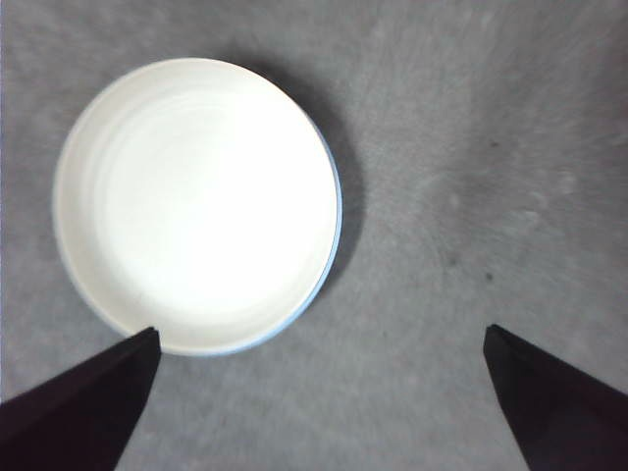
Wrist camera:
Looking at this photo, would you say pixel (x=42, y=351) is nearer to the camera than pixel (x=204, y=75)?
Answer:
No.
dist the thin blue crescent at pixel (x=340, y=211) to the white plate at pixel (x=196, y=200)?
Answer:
10.9 centimeters.
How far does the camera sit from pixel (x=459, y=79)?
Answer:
29.2 centimeters.
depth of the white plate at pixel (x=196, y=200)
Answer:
32.4 centimeters.
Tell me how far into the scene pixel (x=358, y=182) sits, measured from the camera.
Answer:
30.8 centimeters.
